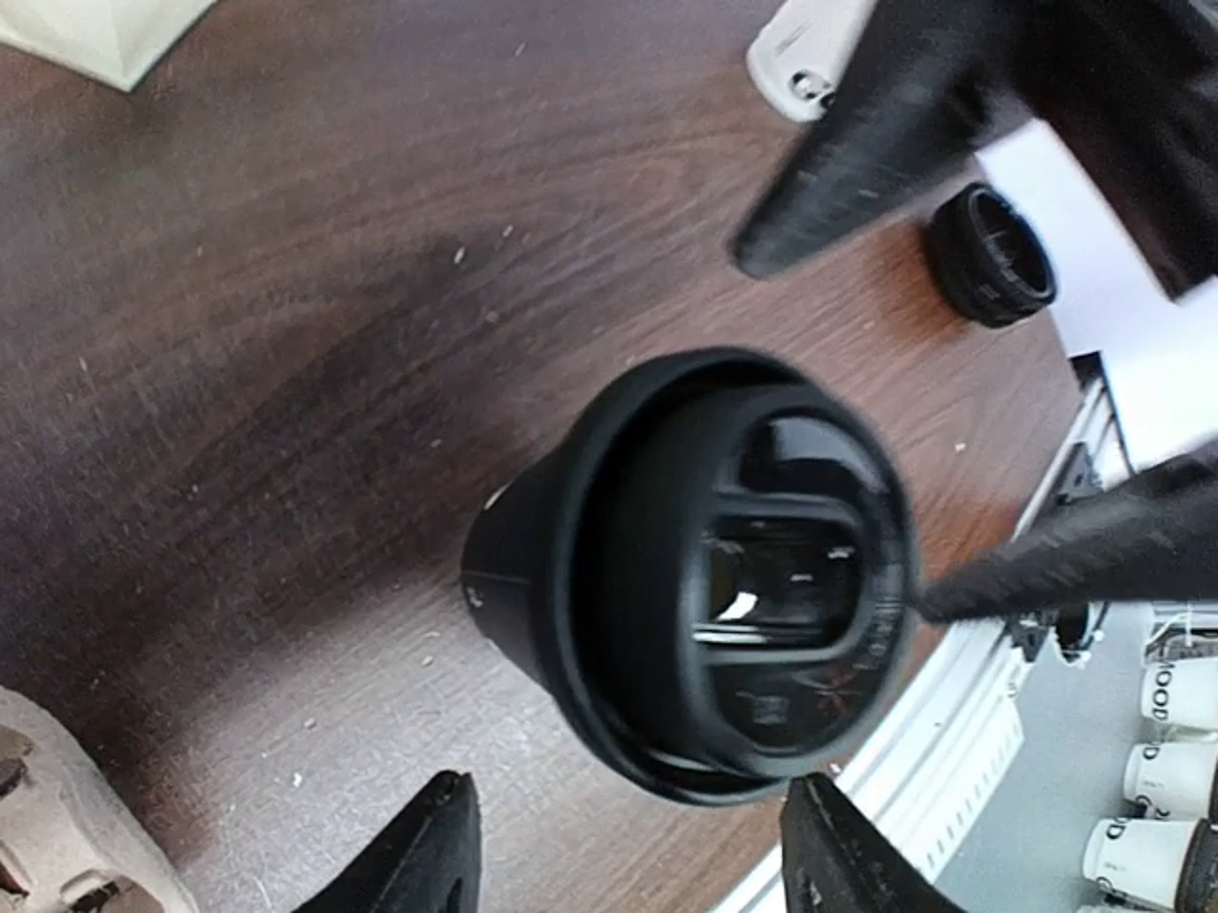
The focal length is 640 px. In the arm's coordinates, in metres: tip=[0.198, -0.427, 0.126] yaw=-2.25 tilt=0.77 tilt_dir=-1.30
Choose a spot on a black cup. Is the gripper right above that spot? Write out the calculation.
Black cup: pixel (695, 571)
Going straight down, the gripper lands at: (455, 695)
Gap right in the image ≈ 0.001 m
Gap up in the image ≈ 0.038 m
Image right, in the arm's axes = (cos(yaw), sin(yaw)) = (cos(-2.25), sin(-2.25)) = (-0.628, -0.778)
Image up, in the arm's axes = (-sin(yaw), cos(yaw)) = (0.778, -0.628)
Move = gap right * image right + gap up * image up = 0.001 * (-0.628, -0.778) + 0.038 * (0.778, -0.628) = (0.029, -0.025) m
Goal = tip + move = (0.198, -0.427) + (0.029, -0.025) = (0.227, -0.452) m
Length of the move = sqrt(0.029^2 + (-0.025)^2) = 0.038 m
Lined up (within 0.02 m)? 0.038 >= 0.02, so no
